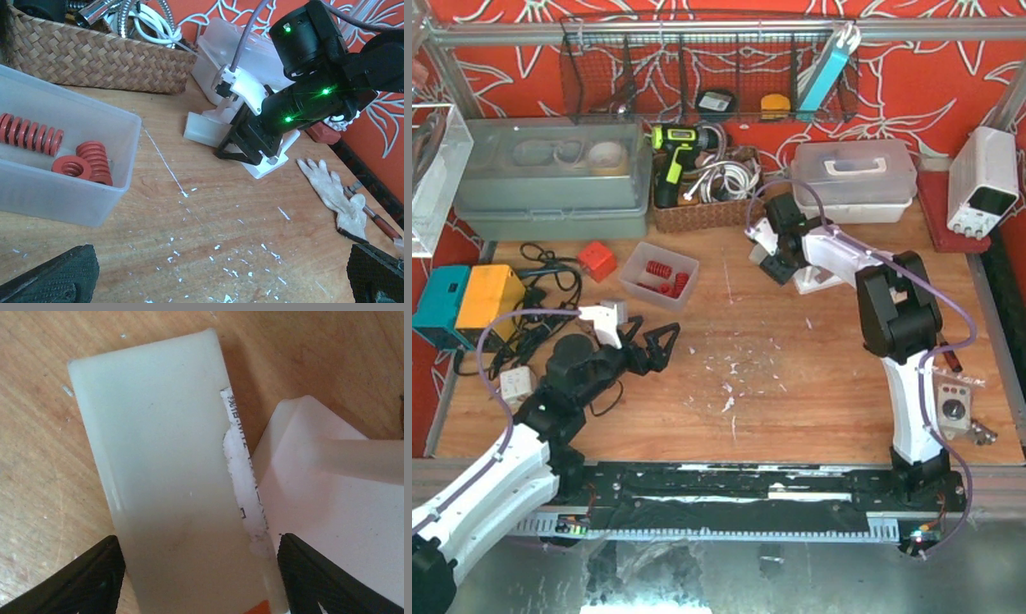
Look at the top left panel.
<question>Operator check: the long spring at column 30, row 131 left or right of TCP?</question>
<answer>For the long spring at column 30, row 131, it's left.</answer>
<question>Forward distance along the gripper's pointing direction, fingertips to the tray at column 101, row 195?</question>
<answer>I'd say 4.1 inches.</answer>
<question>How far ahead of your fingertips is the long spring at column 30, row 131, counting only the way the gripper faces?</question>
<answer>6.5 inches more.</answer>
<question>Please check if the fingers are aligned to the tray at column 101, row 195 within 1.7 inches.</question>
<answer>nope</answer>
